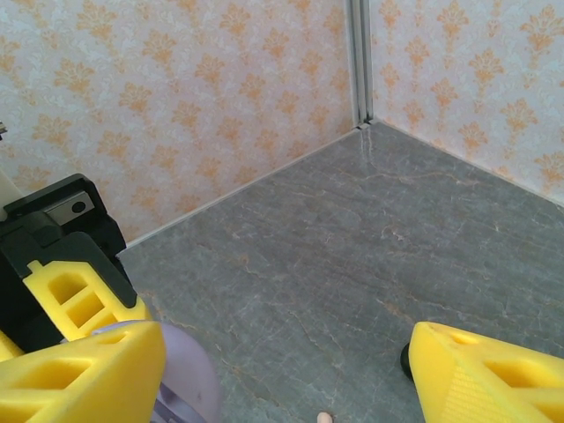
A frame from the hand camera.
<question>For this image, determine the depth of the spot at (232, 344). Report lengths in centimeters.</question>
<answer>44.9</answer>
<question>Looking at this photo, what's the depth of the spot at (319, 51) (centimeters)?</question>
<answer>73.0</answer>
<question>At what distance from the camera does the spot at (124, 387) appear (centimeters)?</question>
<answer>7.3</answer>
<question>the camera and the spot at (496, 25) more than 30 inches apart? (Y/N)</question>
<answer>N.</answer>
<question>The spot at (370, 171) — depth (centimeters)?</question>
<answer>66.4</answer>
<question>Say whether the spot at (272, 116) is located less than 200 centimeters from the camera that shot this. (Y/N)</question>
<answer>Y.</answer>
